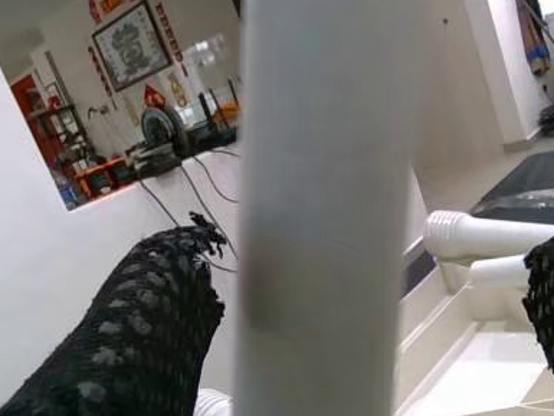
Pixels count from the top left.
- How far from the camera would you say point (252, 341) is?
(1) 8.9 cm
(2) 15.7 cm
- 1
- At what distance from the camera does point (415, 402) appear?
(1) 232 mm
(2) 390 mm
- 2
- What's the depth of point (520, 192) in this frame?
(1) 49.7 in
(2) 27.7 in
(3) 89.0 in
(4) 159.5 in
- 2
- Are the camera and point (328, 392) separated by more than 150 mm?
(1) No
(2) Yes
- 1
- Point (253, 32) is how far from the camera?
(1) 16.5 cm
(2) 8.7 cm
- 2
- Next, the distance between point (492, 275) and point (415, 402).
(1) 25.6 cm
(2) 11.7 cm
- 2
